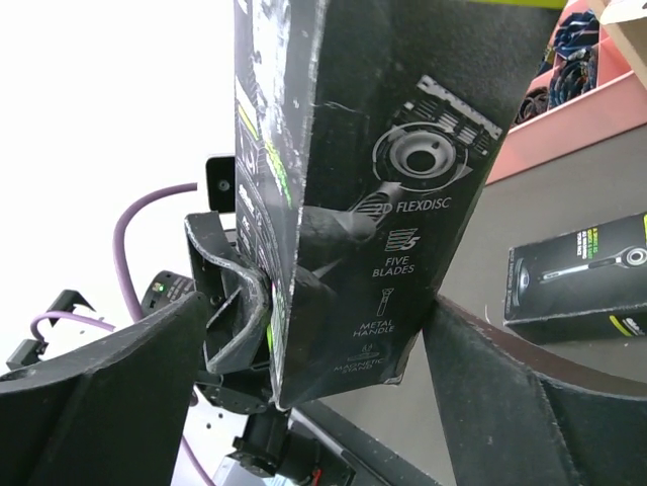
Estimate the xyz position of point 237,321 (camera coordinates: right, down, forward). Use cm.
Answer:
(-4.4, 3.8, 20.2)

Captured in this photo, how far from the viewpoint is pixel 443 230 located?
0.107 metres

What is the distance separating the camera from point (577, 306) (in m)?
0.361

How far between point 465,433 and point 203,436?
485mm

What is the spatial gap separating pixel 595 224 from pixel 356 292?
45.6 centimetres

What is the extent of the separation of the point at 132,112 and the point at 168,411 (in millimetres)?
829

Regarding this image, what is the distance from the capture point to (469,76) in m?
0.080

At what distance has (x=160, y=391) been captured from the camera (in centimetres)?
10.5

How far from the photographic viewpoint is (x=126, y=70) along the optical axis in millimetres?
793

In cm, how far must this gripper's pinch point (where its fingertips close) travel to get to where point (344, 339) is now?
2.6

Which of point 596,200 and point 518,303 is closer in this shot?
point 518,303

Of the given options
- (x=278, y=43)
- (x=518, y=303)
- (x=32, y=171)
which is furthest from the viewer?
(x=32, y=171)

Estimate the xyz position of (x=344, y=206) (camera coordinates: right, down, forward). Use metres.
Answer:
(0.005, -0.010, 0.097)

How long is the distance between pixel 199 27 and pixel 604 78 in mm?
772

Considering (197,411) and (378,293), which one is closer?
(378,293)

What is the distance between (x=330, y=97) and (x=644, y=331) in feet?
1.288

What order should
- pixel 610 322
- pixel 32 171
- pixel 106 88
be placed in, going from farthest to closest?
pixel 106 88
pixel 32 171
pixel 610 322

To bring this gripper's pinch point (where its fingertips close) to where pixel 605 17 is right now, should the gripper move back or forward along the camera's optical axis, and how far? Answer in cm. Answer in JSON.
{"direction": "forward", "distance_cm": 14.1}

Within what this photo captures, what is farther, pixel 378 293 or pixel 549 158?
pixel 549 158

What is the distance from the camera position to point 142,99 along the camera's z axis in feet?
2.640

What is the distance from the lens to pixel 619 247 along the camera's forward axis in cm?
35.9

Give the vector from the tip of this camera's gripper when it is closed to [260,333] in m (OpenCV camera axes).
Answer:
(-0.024, 0.018, 0.024)

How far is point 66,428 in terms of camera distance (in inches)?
2.61

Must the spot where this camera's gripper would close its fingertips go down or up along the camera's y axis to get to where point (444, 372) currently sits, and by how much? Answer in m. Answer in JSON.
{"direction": "down", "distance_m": 0.019}

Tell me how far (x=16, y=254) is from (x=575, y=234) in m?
0.867

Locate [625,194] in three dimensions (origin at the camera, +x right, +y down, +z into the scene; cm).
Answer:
(34.1, -5.8, 44.2)

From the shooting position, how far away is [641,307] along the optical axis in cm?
32.0
